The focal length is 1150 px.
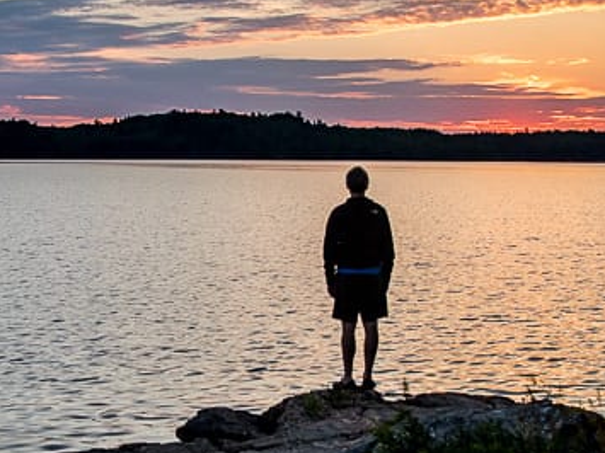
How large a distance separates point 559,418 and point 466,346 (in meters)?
16.9

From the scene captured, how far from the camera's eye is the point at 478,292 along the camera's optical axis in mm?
38636

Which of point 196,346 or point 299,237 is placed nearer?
point 196,346

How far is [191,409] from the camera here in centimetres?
1893

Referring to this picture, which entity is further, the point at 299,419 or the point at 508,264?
the point at 508,264

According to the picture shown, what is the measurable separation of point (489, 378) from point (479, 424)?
45.0 feet

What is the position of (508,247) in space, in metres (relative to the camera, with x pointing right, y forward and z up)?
(10.88, 61.50, -1.16)

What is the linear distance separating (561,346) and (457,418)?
18082 millimetres

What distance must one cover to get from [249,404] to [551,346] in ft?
31.5

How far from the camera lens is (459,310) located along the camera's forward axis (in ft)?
109

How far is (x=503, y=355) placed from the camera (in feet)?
83.9

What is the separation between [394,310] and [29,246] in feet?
95.9

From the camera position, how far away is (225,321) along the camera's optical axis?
3024 cm

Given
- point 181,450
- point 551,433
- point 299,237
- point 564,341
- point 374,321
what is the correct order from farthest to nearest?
point 299,237
point 564,341
point 374,321
point 181,450
point 551,433

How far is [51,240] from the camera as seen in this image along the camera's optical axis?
201 feet

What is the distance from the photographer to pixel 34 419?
17820 mm

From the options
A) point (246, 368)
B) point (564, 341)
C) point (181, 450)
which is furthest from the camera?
point (564, 341)

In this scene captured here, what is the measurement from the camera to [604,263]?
51666mm

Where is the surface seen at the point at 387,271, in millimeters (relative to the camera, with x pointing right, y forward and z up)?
(1304, 17733, -698)

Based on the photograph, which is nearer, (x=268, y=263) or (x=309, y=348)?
(x=309, y=348)

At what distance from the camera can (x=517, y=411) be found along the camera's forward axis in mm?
9785

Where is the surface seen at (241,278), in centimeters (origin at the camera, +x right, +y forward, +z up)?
(-225, 4209, -191)

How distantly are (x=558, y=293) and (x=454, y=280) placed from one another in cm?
506
